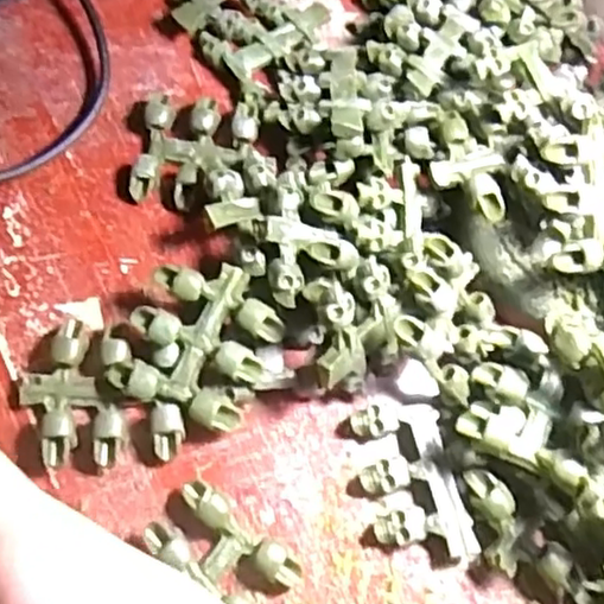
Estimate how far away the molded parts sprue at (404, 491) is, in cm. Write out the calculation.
Opposite edges: (394, 399), (448, 562)
True size ≈ 6.9 cm
Apparent size = √((448 - 394)² + (562 - 399)²) = 172 px
Focal length ≈ 750 px
Depth = focal length · true size / apparent size = 750 · 6.9 / 172 = 30.1 cm
